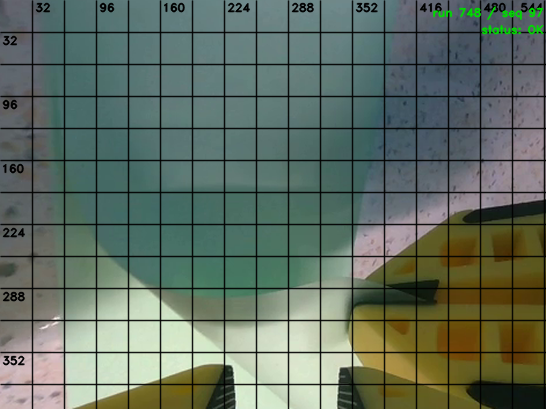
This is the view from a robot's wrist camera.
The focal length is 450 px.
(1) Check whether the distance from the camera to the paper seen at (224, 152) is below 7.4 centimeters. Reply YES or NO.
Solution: NO.
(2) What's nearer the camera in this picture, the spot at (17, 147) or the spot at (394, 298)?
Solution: The spot at (17, 147).
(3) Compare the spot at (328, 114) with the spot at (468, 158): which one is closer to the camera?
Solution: The spot at (328, 114).
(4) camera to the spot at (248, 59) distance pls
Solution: About 11.2 centimeters.
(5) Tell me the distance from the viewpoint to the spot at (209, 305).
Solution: About 11.4 centimeters.
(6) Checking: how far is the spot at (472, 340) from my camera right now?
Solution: About 10.3 centimeters.
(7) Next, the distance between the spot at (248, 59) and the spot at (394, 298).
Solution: About 7.1 centimeters.
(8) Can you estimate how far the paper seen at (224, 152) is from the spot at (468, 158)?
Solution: About 12.1 centimeters.
